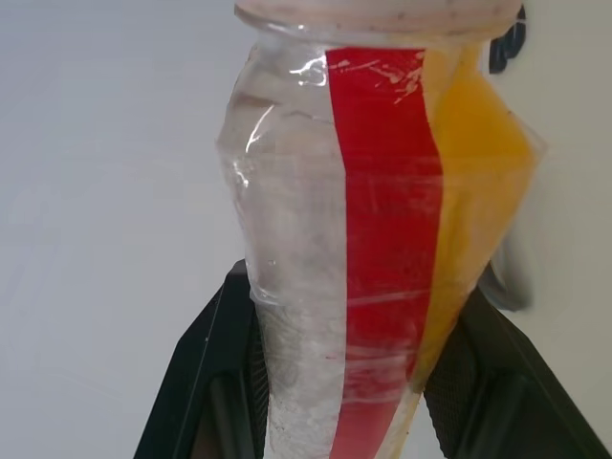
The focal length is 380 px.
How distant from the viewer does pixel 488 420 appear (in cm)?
6.4

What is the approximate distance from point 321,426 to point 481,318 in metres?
0.042

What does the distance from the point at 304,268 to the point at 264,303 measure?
12 mm

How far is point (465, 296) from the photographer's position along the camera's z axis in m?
0.061

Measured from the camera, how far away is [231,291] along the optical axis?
73mm

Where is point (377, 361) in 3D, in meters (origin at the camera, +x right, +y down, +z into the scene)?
(0.012, 0.023, 0.066)

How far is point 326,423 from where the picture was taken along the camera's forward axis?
0.079 m

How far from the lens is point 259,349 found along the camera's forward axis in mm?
70

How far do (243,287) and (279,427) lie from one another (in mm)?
38

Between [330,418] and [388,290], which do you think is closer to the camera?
[388,290]

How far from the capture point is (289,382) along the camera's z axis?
0.248 ft

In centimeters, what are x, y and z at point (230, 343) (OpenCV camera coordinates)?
(-1.3, 1.9, 6.4)

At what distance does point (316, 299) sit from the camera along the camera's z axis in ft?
0.200

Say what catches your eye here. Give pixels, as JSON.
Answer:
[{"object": "red label strip", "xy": [383, 220]}, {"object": "bottle", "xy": [469, 163]}]

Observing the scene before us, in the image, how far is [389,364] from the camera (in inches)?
2.59

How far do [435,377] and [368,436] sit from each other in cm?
2.0
